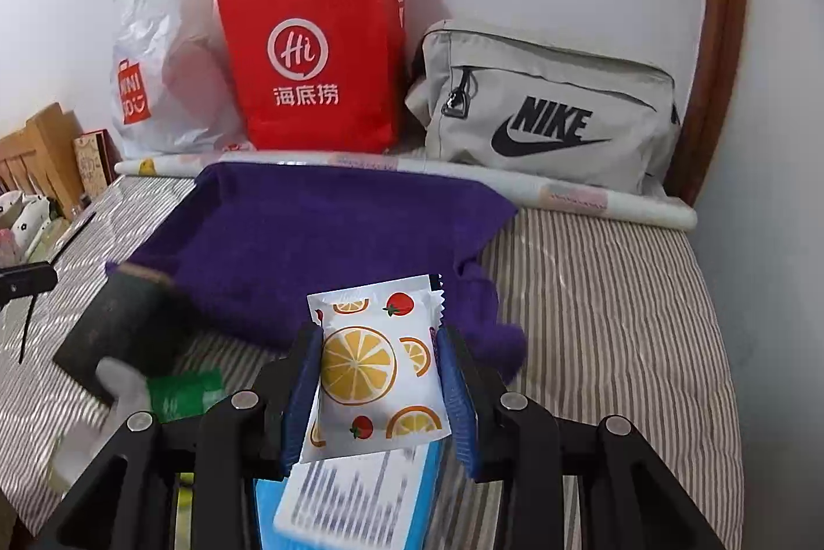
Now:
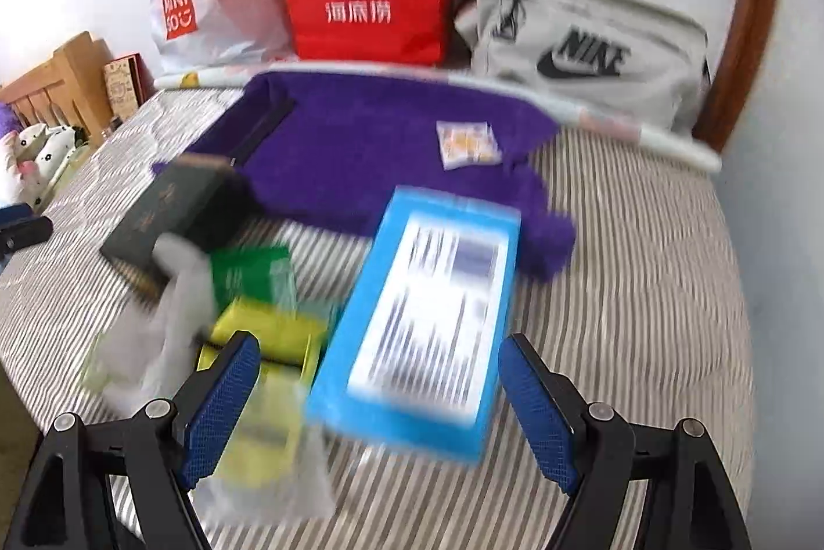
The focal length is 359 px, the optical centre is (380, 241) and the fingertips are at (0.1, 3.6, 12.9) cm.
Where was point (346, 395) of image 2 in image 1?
[273, 532]
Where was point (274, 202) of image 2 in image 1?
[217, 314]
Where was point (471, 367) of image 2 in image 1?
[395, 512]
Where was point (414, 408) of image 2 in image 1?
[339, 547]
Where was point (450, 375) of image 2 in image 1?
[373, 520]
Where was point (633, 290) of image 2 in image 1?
[598, 385]
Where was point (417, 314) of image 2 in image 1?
[339, 462]
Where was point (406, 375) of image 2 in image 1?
[329, 519]
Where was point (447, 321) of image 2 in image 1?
[370, 470]
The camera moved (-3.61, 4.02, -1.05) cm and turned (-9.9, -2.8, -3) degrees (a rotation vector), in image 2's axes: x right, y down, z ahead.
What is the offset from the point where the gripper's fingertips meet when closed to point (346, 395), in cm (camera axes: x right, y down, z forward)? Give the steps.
In image 1: (273, 532)
Lens distortion: too large to triangulate
Depth by eye ≈ 16.1 cm
Right of the camera ≈ -1.6 cm
Down from the camera ≈ 7.4 cm
From the fingertips = (right, down, depth) - fingertips = (-1.6, 7.4, 16.1) - (0.1, 3.6, 12.9) = (-1.7, 3.8, 3.2) cm
Would the fingertips close on that exact spot? no
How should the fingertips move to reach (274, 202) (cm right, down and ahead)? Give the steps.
In image 1: (217, 314)
Lens distortion: too large to triangulate
Depth by eye ≈ 28.8 cm
Right of the camera ≈ -8.7 cm
Down from the camera ≈ -3.3 cm
From the fingertips = (right, down, depth) - fingertips = (-8.7, -3.3, 28.8) - (0.1, 3.6, 12.9) = (-8.8, -6.9, 15.9) cm
Would the fingertips close on that exact spot? no
